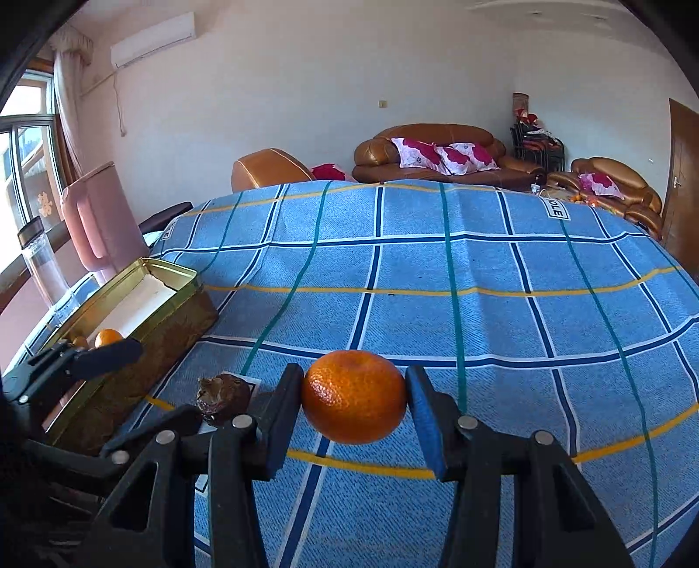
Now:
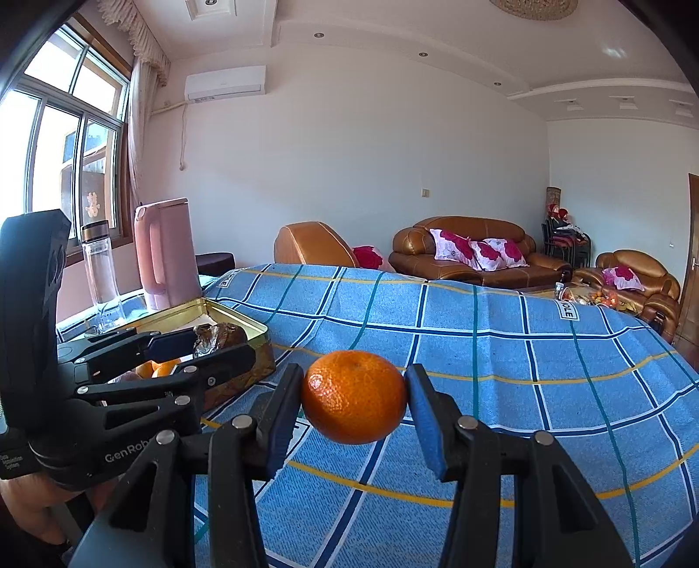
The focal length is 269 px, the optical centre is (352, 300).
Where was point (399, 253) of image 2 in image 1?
[362, 166]
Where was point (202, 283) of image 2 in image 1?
[149, 241]
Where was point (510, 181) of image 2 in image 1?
[473, 87]
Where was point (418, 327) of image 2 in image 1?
[378, 236]
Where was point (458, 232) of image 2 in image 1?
[422, 139]
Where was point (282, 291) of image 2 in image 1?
[223, 226]
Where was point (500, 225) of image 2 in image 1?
[466, 130]
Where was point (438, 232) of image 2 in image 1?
[400, 140]
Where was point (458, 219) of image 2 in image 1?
[421, 126]
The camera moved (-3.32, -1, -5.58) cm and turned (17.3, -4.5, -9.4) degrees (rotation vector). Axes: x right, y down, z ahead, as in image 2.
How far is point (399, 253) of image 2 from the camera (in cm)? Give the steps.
In image 1: (362, 166)
Lens distortion: too large to triangulate
Depth ≈ 266.6 cm
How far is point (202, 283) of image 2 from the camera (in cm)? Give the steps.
In image 1: (149, 241)
Lens distortion: too large to triangulate
Depth ≈ 60.6 cm
